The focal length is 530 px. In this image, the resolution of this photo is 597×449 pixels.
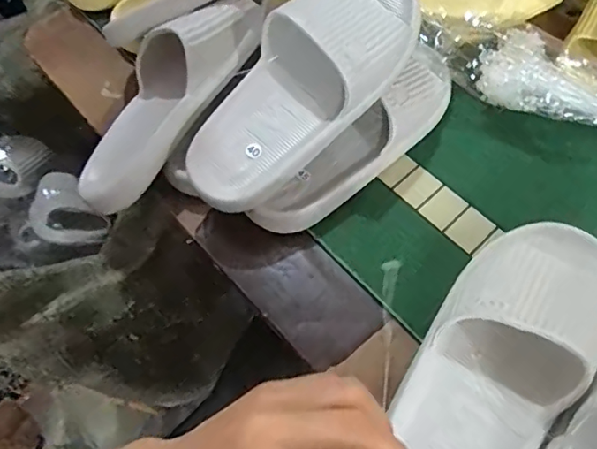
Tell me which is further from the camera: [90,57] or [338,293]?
[90,57]

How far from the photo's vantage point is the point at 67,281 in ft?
2.104

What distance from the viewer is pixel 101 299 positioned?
26.12 inches

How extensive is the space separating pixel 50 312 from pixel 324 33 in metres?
0.422

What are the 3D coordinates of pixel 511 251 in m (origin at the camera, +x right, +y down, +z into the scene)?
(0.166, 0.020, 0.401)

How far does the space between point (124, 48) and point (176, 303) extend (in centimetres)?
34.9

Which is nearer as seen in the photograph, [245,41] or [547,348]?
[547,348]

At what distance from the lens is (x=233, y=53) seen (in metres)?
0.478

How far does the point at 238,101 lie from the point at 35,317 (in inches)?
13.05

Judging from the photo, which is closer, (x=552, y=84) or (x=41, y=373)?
(x=552, y=84)

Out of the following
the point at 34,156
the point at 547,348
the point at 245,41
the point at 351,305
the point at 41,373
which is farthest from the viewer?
the point at 34,156

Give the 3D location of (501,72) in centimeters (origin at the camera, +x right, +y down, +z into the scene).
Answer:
(19.2, -14.4, 47.2)

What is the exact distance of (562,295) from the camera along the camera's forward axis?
14.15 inches

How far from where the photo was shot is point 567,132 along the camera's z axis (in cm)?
49.6

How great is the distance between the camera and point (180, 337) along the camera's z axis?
0.775m

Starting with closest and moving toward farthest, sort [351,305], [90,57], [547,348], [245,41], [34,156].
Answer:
[547,348] < [351,305] < [245,41] < [90,57] < [34,156]

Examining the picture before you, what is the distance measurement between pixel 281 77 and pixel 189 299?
407 millimetres

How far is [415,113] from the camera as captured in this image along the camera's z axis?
485 millimetres

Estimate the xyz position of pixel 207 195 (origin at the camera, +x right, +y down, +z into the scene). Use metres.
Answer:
(-0.069, -0.025, 0.435)

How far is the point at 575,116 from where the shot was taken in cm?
47.3

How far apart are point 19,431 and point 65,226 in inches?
19.39

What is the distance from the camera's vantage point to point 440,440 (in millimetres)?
366
